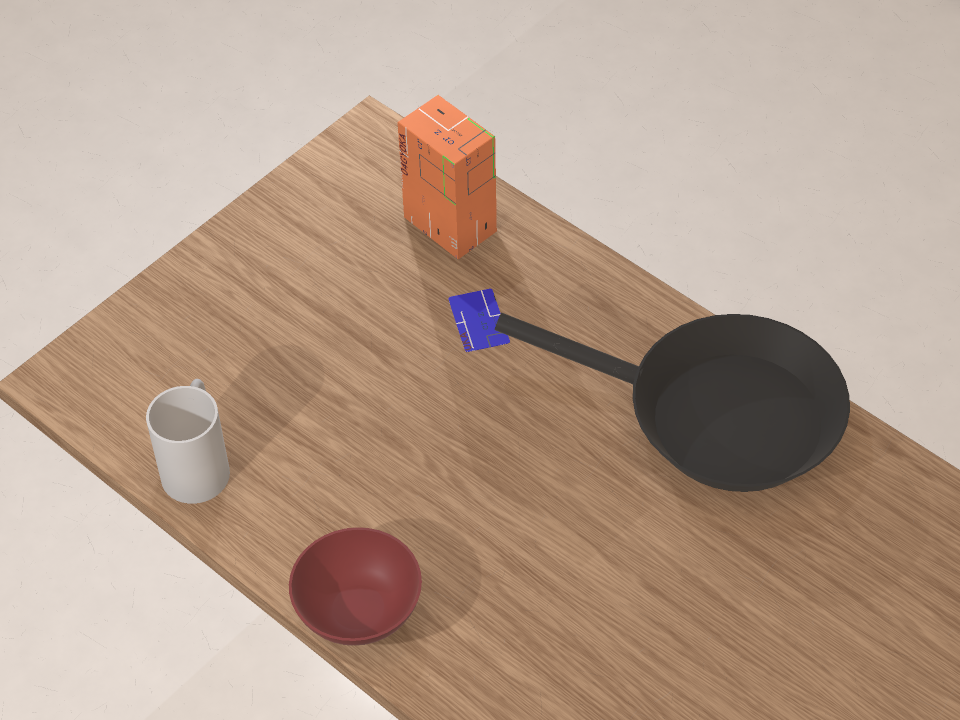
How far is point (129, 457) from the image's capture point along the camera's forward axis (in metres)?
2.279

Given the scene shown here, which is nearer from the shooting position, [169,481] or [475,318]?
[169,481]

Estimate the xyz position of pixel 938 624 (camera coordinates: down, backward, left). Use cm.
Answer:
(27.6, -212.8, -47.8)

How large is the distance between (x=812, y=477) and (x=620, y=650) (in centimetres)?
30.8

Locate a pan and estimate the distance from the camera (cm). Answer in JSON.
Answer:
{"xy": [725, 397], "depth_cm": 231.1}

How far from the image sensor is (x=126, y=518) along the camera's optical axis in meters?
3.149

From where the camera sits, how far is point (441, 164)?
2.345 metres

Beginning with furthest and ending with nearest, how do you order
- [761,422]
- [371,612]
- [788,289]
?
[788,289]
[761,422]
[371,612]

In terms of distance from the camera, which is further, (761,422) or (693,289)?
(693,289)

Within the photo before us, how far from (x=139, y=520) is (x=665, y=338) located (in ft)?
3.751

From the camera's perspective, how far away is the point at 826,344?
3337 mm

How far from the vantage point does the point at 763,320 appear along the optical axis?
2329 millimetres

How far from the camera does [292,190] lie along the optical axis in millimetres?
2527

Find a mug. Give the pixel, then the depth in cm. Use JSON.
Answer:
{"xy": [191, 459], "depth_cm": 217.6}

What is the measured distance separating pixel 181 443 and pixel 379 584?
0.257 metres

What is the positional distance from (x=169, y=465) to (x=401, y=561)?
272mm

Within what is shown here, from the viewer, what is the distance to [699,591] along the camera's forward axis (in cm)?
215.8

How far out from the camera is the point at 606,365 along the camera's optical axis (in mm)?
2287

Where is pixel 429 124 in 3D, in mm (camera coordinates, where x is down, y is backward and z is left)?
(-273, -2362, 58)
